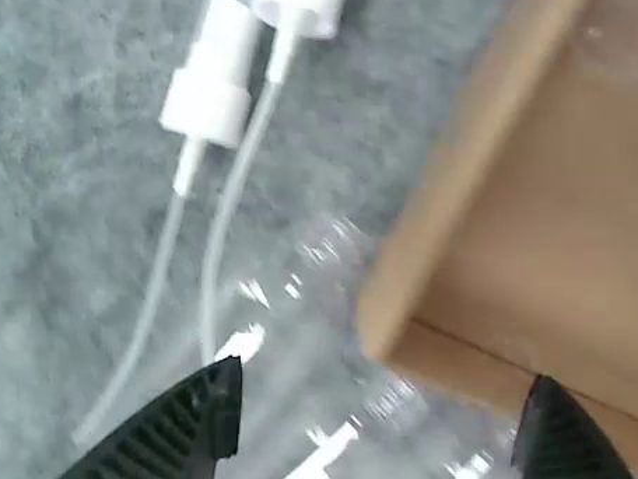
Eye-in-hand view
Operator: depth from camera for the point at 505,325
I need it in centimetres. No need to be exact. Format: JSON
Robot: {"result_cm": 21}
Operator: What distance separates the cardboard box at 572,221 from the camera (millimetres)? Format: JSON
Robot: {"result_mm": 201}
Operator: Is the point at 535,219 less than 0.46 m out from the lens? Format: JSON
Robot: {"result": true}
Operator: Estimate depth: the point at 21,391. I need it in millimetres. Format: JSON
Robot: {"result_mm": 215}
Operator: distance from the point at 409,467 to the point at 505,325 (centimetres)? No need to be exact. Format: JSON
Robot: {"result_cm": 6}
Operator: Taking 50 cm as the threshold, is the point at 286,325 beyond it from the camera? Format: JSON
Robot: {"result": false}
